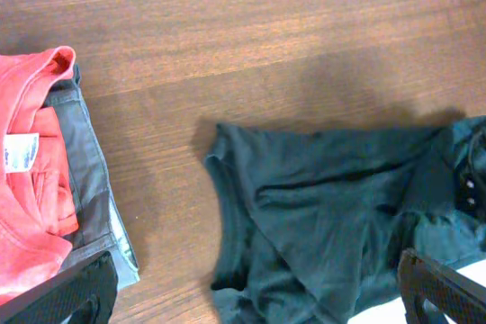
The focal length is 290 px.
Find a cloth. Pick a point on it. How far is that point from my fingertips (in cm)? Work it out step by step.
Where the fingertips would meet: at (256, 266), depth ≈ 9.5 cm
Cloth: at (337, 197), depth ≈ 38.5 cm
Forward = object depth − fingertip depth = 38.5 − 9.5 = 29.0 cm
Right of the fingertips ≈ 10.3 cm
Down from the fingertips ≈ 1.2 cm
Total distance = √(forward² + right² + down²) = √(29.0² + 10.3² + 1.2²) = 30.8 cm
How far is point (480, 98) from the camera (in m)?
0.49
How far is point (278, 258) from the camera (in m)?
0.36
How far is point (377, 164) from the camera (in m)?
0.41
